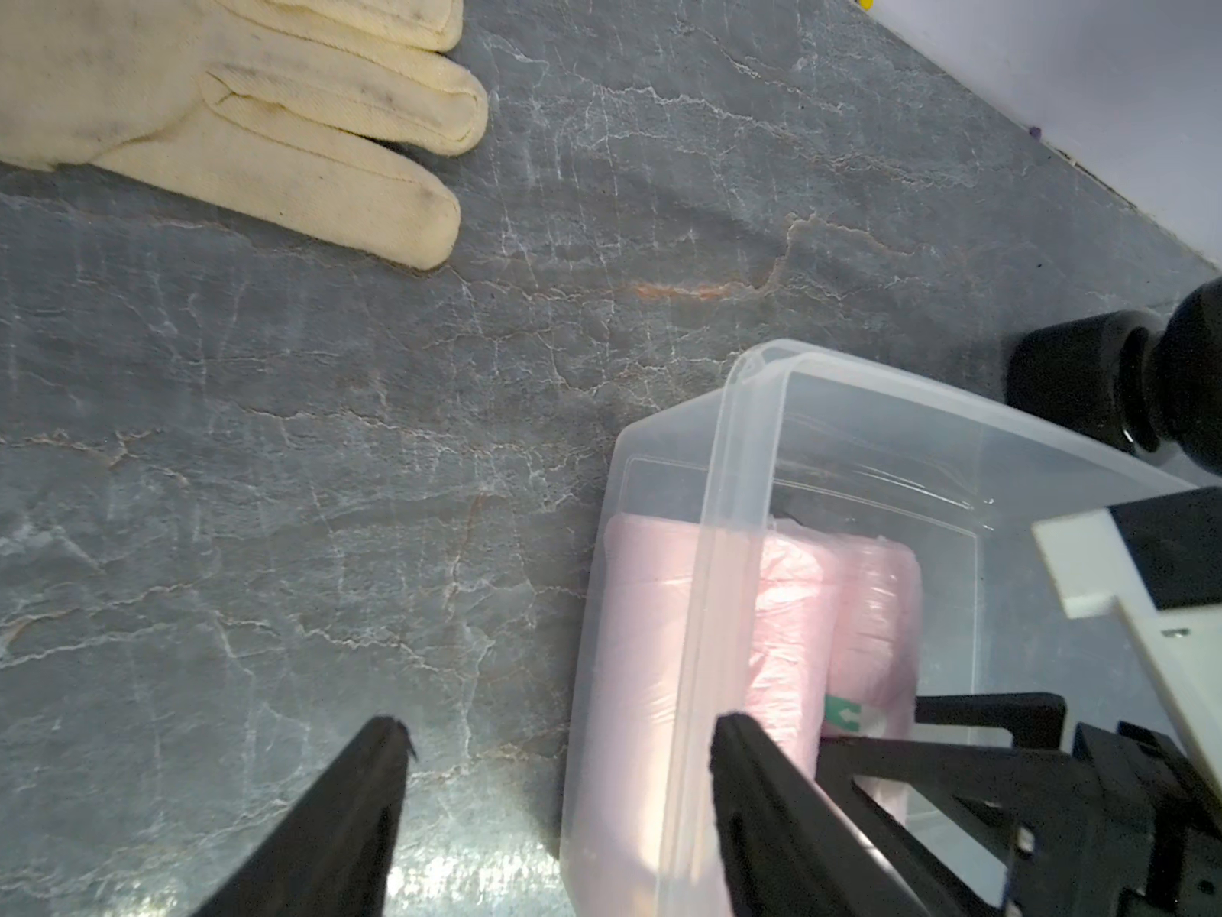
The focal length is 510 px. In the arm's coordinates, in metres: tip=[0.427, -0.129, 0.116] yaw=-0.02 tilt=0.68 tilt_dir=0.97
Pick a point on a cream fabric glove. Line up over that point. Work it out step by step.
Cream fabric glove: at (208, 102)
Where the gripper would land: (437, 626)
Offset right in the image: about -0.074 m
Offset up in the image: about 0.157 m
Image right, in the arm's axes = (cos(yaw), sin(yaw)) = (cos(-0.02), sin(-0.02)) = (1.000, -0.020)
Image up, in the arm's axes = (-sin(yaw), cos(yaw)) = (0.020, 1.000)
Move = offset right * image right + offset up * image up = -0.074 * (1.000, -0.020) + 0.157 * (0.020, 1.000) = (-0.071, 0.158) m
Goal = tip + move = (0.427, -0.129) + (-0.071, 0.158) = (0.356, 0.029) m
Length of the move = sqrt((-0.071)^2 + 0.158^2) = 0.173 m
Lined up before moving (within 0.02 m)? 0.173 >= 0.02, so no
